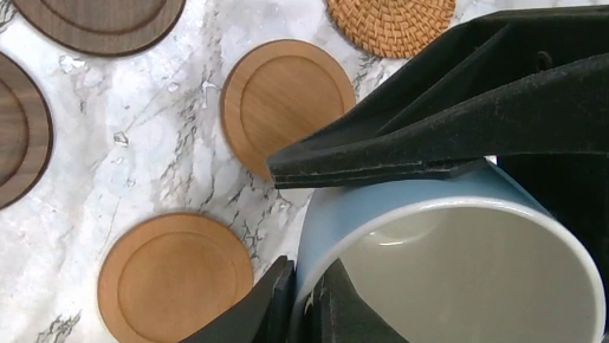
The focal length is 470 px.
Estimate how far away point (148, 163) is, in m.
0.266
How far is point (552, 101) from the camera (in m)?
0.090
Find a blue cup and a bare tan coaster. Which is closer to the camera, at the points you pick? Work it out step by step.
Blue cup: at (455, 273), depth ~ 17.9 cm
Bare tan coaster: at (175, 279), depth ~ 27.6 cm
Depths: 17.9 < 27.6
Answer: blue cup
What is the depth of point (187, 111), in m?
0.271
